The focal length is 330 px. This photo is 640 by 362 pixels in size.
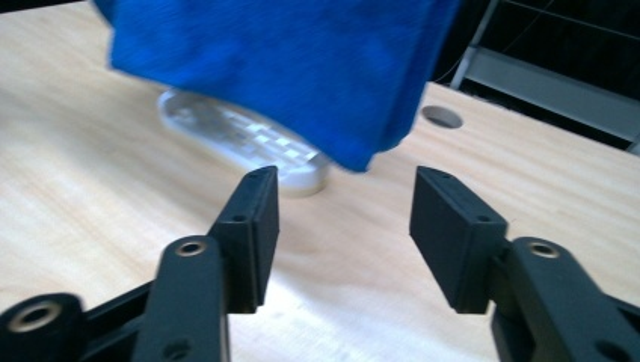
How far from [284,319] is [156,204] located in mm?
123

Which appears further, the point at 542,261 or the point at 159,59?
the point at 159,59

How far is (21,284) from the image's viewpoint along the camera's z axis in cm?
17.9

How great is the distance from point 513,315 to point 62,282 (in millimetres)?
220

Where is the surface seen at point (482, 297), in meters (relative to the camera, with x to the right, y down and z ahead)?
(0.039, 0.028, 0.079)

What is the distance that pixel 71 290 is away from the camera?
7.09 inches

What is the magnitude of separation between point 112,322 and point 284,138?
0.237 m

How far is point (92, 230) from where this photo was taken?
0.689ft

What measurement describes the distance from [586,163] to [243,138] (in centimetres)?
36.3

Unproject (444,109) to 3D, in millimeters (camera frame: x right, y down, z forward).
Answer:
(153, -88, 401)

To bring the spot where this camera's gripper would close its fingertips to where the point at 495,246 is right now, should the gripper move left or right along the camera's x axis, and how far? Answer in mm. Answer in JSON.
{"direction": "right", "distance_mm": 31}

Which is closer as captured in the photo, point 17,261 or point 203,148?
point 17,261

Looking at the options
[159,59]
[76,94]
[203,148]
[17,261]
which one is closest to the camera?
[17,261]

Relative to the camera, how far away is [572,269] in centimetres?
6.1

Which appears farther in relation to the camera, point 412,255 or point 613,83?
point 613,83

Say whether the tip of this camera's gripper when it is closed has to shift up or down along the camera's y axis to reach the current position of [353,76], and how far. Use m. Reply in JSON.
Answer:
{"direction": "up", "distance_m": 0.067}

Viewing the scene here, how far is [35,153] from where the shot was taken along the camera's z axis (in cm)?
25.3

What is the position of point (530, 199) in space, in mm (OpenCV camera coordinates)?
(192, 17, 296)

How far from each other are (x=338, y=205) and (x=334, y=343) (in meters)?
0.104

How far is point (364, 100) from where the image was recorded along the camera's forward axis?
19.0cm

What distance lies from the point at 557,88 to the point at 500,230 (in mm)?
1616

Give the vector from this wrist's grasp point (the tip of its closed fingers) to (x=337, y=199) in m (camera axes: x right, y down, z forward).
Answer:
(0.005, 0.009, 0.149)

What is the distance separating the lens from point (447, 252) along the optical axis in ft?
0.275

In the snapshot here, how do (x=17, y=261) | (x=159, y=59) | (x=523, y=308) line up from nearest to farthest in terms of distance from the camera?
(x=523, y=308) < (x=17, y=261) < (x=159, y=59)

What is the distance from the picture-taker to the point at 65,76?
0.337 meters

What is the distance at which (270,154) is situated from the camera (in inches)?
10.66

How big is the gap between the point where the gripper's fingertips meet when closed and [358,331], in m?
0.109
